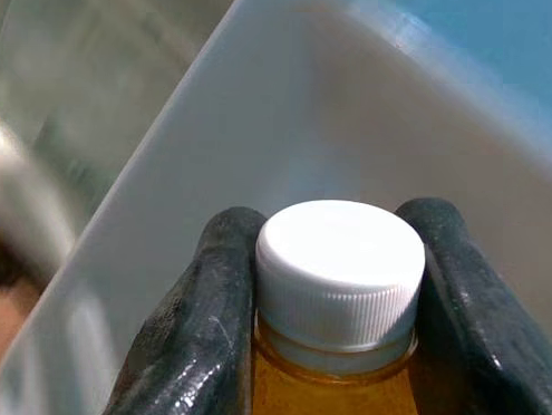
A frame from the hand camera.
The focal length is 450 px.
Distance of the white cap at (339, 276) from the lens?
A: 12 cm
B: 7 cm
C: 20 cm
D: 4 cm
-> B
What's the depth of pixel (64, 309) in this frame?
A: 15 cm
B: 28 cm
-> B
Is distance camera to pixel (538, 341) smaller than 13 cm?
A: No
B: Yes
-> B
Now determine: pixel (234, 343) or pixel (20, 155), which is farther from the camera?
A: pixel (234, 343)
B: pixel (20, 155)
-> B
Distance, pixel (234, 343) to the white cap at (339, 276)?
-> 2 cm
